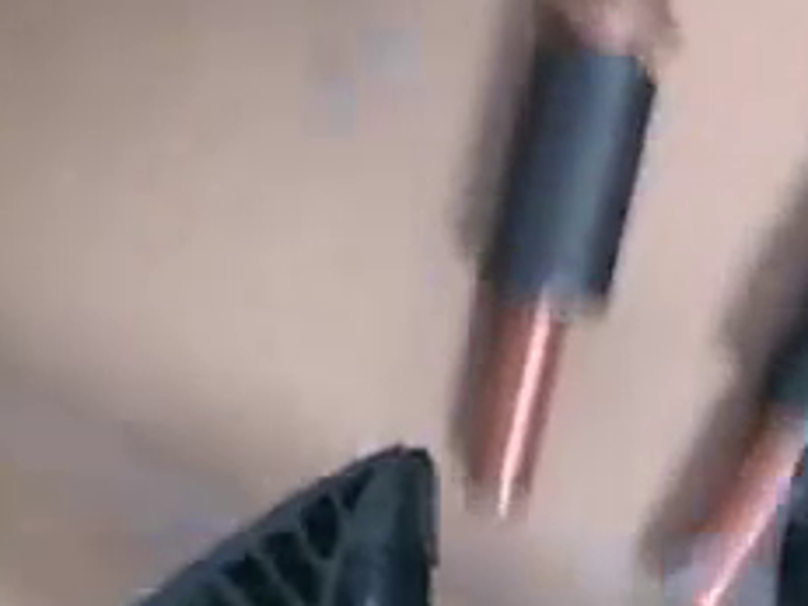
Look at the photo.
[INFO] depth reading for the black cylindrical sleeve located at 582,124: 8.2 inches
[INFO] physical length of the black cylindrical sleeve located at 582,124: 1.3 inches
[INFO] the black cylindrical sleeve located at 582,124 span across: 0.7 inches
